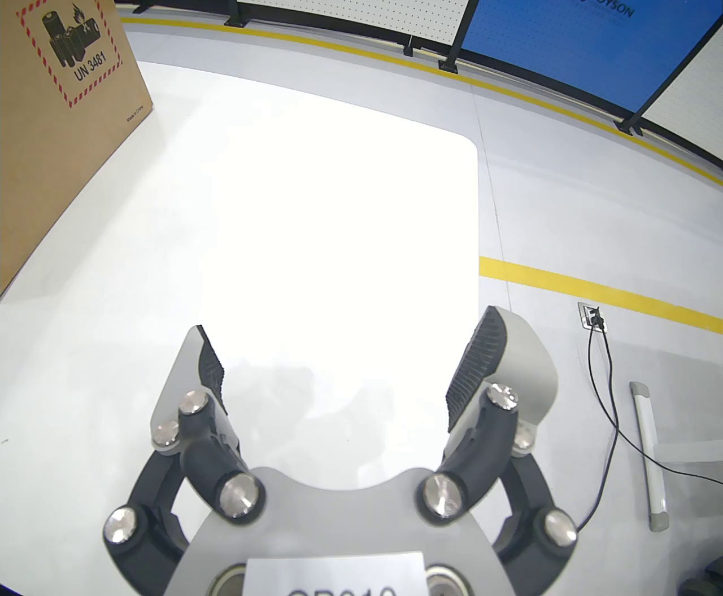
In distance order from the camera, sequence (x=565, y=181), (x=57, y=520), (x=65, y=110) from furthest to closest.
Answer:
(x=565, y=181)
(x=65, y=110)
(x=57, y=520)

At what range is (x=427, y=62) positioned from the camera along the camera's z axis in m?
1.724

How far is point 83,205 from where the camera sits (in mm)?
270

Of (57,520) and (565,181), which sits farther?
(565,181)

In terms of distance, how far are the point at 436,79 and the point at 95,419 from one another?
225.5 cm

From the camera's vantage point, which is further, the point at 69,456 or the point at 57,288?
the point at 57,288

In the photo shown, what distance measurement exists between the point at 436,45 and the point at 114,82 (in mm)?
2209

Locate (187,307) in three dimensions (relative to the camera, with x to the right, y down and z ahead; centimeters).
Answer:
(-14.5, 0.2, 24.3)

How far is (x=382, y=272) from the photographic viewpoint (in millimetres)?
283

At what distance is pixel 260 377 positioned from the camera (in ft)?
0.751

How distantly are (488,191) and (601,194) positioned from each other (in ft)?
2.540

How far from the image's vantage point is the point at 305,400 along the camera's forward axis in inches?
8.87

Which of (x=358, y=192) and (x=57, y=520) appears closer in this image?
(x=57, y=520)

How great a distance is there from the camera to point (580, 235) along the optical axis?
125.9 cm

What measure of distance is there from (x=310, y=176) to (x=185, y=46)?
6.661 ft

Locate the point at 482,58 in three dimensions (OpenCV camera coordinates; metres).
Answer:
(0.903, -1.692, 1.677)

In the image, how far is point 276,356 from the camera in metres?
0.237

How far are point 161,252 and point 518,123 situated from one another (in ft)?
6.897

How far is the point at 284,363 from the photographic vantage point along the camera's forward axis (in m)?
0.236

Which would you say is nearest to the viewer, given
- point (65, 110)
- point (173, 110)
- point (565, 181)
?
point (65, 110)

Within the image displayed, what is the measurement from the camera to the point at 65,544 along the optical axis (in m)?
0.165

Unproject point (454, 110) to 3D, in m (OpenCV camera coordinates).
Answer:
(0.625, -1.160, 1.525)

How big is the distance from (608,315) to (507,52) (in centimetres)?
181.9
